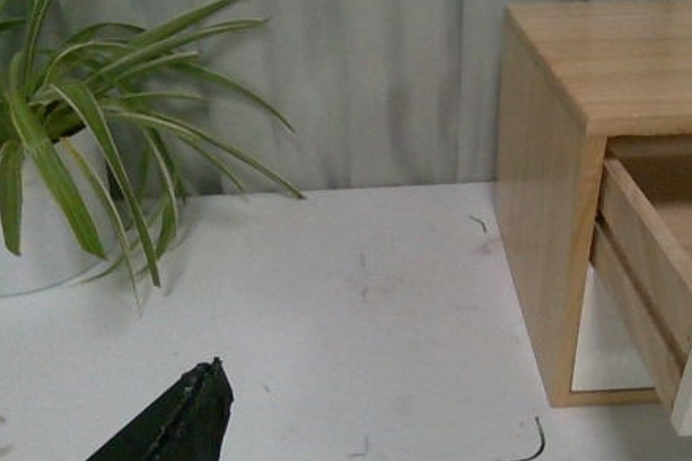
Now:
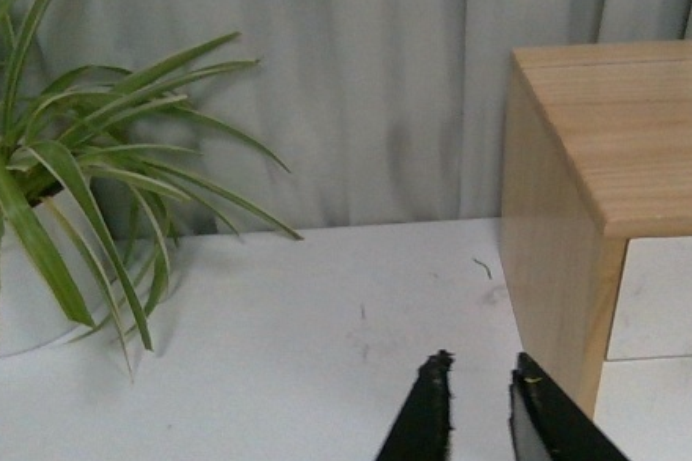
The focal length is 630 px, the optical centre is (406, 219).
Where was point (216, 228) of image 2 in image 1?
[221, 189]
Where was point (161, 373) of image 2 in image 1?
[167, 310]
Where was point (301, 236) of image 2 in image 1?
[303, 196]
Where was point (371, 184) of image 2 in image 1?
[372, 146]
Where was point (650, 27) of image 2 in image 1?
out of view
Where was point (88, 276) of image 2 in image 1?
[101, 217]
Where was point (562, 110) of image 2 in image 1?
[551, 47]
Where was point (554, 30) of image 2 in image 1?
out of view
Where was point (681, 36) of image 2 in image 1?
out of view
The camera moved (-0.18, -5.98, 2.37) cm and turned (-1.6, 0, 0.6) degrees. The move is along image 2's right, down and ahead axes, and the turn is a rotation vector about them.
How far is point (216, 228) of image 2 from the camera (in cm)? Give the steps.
In image 1: (221, 189)
Lens distortion: small
Corrected for the turn = (221, 189) rotated by (1.6, 0, -0.6) degrees = (220, 173)
Parallax in y = 173 - 228 = -55 px
Pixels from centre = 173 - 219 = -46 px
Depth = (focal length * move down - pixels from centre * move ahead) / parallax = (630 * (-5.98) - (-46) * 2.37) / (-55) = (-3767.4 - (-109.02)) / (-55) = -3658.38 / (-55) = 66.5 cm
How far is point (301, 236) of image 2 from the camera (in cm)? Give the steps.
In image 1: (303, 196)
Lens distortion: small
Corrected for the turn = (303, 196) rotated by (1.6, 0, -0.6) degrees = (303, 179)
Parallax in y = 179 - 236 = -57 px
Pixels from centre = 179 - 219 = -40 px
Depth = (focal length * move down - pixels from centre * move ahead) / parallax = (630 * (-5.98) - (-40) * 2.37) / (-57) = (-3767.4 - (-94.8)) / (-57) = -3672.6 / (-57) = 64.4 cm
